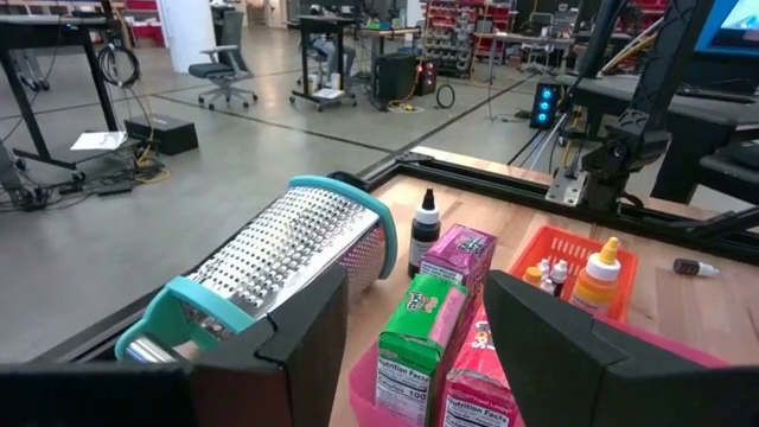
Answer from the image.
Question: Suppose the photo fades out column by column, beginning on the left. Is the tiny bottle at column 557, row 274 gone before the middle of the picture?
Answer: no

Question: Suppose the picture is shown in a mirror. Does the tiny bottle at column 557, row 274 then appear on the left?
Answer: yes

